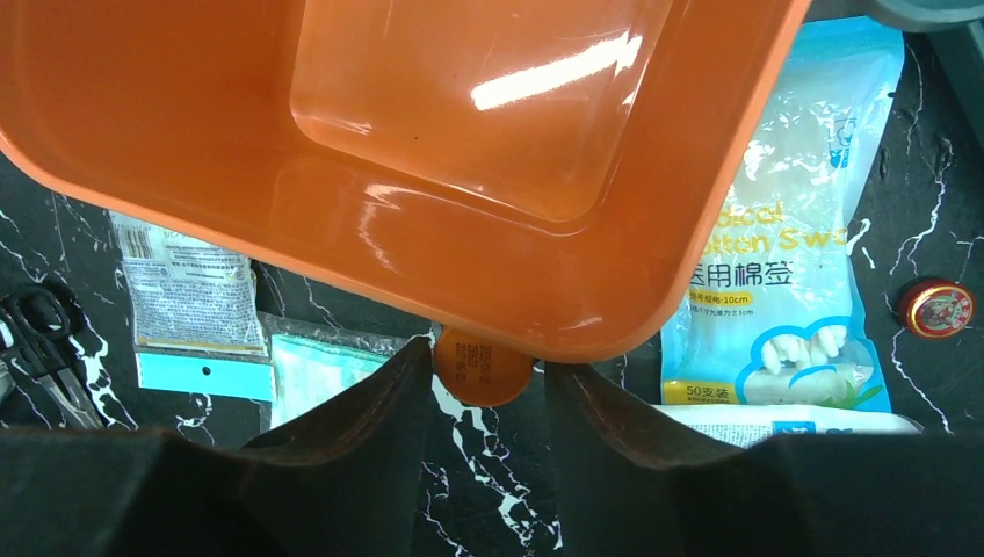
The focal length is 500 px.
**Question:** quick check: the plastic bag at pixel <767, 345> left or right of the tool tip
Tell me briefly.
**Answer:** Right, judging by the image.

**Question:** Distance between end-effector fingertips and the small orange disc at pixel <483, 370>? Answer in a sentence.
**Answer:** It's 1.0 cm.

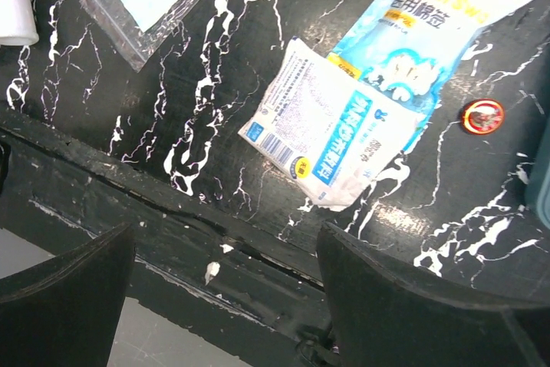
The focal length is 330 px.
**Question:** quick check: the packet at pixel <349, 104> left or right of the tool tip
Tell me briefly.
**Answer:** Right, judging by the image.

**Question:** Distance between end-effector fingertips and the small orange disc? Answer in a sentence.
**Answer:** It's 22.2 cm.

